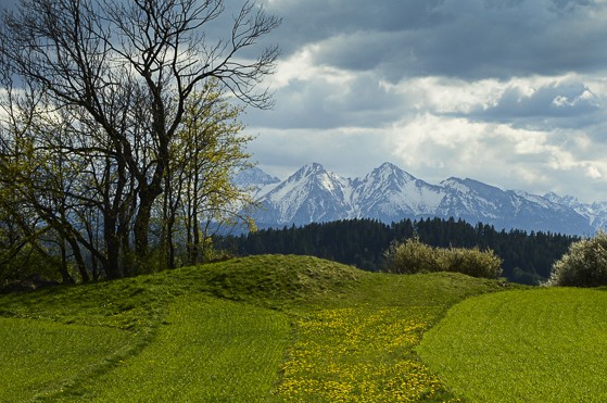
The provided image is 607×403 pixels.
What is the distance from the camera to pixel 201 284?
4185cm

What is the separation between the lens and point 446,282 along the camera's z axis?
4523cm

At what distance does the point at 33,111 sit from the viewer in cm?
4758

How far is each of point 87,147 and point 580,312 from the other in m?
37.8

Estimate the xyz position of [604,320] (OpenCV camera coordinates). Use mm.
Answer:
(16597, 6605, 30631)

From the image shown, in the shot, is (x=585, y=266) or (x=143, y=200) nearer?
(x=143, y=200)

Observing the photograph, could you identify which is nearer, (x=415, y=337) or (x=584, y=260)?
(x=415, y=337)

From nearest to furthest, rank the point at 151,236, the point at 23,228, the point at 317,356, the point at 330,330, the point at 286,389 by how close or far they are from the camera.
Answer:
the point at 286,389 → the point at 317,356 → the point at 330,330 → the point at 23,228 → the point at 151,236

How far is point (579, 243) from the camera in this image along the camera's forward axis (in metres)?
62.7

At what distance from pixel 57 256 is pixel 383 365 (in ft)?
125

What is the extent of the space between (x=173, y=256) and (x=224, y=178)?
9.45m

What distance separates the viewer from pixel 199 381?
21116 mm

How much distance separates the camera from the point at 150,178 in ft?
175

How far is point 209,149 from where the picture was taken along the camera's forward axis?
55.1 metres

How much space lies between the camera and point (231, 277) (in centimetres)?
4294

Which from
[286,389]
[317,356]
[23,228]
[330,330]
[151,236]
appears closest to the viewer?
[286,389]

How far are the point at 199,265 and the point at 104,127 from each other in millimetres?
13016

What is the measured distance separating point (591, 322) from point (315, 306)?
17389 millimetres

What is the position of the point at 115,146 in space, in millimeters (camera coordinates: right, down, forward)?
(-14861, -4370, 47000)

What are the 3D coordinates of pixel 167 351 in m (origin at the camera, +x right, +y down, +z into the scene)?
(-6.16, 6.86, 26.66)

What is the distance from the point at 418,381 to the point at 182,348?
11.8 metres

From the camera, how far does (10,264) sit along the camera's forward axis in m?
45.3

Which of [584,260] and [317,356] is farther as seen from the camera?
[584,260]
